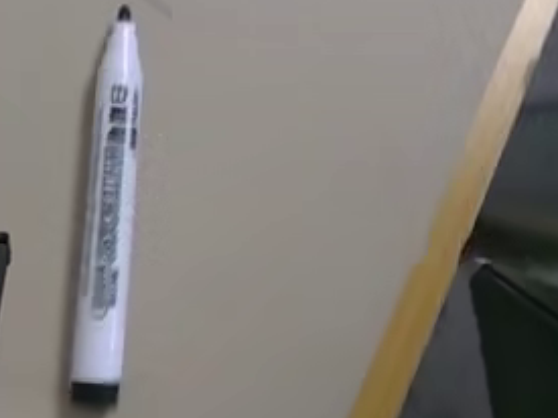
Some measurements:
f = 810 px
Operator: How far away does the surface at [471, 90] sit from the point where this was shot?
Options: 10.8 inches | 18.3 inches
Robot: 10.8 inches
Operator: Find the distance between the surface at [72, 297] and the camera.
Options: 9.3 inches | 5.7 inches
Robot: 9.3 inches
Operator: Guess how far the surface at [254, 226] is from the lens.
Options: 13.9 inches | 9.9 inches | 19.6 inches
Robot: 9.9 inches
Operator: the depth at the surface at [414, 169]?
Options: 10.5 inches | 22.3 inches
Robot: 10.5 inches
